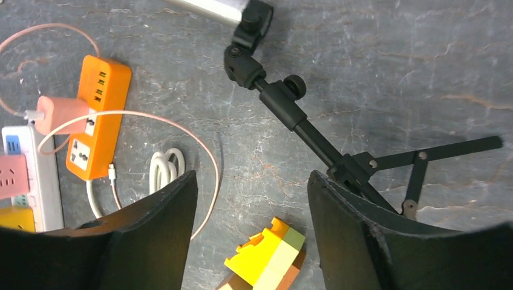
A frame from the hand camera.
Q: Which way should I push the white power strip seen at (22, 138) to get it closer to the short orange plastic power strip seen at (106, 75): left or right, from the camera's view?
A: right
Q: If we cropped this photo down to only its right half, would the short orange plastic power strip seen at (106, 75) still be in it?
A: no
Q: Should a hand pushing the white power strip seen at (22, 138) toward the gripper rest on its left side, camera's view?
A: yes
Q: Going by the picture, should the small pink plug seen at (61, 109) be shifted left or right to make it less off-centre?
A: right
Q: If the small pink plug seen at (61, 109) were pushed directly toward the centre of the photo, which way would it move in the image, right or left?
A: right
